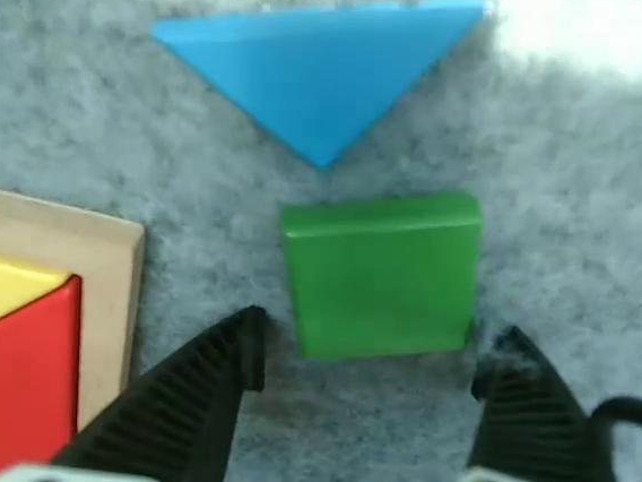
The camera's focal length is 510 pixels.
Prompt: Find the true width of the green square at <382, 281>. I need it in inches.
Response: 1.4 in

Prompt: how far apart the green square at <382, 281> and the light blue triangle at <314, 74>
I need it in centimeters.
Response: 4.1 cm

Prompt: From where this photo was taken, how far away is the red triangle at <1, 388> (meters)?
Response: 0.121 m

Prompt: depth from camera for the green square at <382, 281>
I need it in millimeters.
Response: 96 mm

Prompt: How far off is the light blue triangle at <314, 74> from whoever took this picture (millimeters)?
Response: 76 mm

